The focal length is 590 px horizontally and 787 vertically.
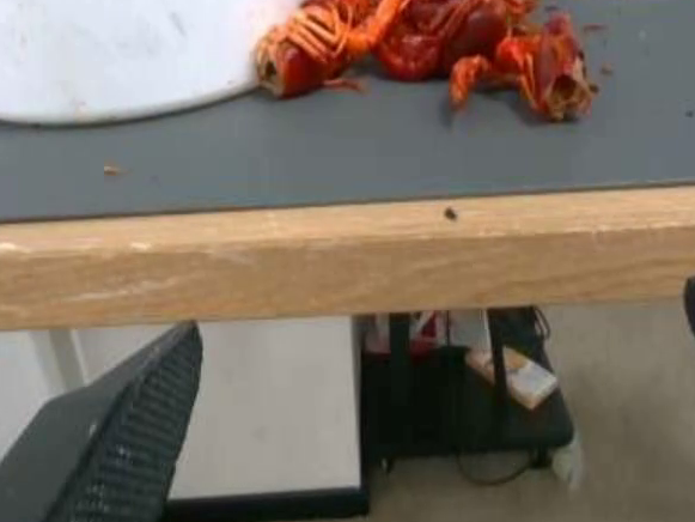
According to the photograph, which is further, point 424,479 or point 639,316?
point 639,316

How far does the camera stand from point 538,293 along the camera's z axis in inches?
7.60

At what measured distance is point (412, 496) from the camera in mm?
1145

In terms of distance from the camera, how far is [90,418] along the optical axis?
88 mm

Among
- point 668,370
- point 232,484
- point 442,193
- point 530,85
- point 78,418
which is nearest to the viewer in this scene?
point 78,418

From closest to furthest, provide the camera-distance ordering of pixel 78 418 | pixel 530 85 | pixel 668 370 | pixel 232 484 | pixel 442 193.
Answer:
pixel 78 418
pixel 442 193
pixel 530 85
pixel 232 484
pixel 668 370

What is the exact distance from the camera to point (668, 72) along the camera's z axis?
1.011 ft

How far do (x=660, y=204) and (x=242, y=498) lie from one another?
1.036 m

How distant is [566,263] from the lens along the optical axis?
0.189 metres

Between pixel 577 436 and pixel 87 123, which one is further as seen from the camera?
pixel 577 436

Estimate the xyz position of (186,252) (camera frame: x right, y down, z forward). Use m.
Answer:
(-0.052, -0.002, 0.195)

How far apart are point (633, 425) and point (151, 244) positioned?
4.194ft

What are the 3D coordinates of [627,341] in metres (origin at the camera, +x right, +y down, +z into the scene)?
(0.730, 0.158, 1.461)

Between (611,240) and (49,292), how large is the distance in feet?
0.615

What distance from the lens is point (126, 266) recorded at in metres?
0.197

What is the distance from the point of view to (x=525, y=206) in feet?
0.656

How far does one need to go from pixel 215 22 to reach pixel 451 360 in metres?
1.095

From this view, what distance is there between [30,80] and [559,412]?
1.109m

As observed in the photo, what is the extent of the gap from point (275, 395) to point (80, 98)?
795 mm

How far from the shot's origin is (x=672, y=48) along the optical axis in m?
0.351

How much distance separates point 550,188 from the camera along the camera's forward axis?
0.676ft

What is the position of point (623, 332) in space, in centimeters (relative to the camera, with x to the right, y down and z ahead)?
(73.4, 14.2, 148.8)
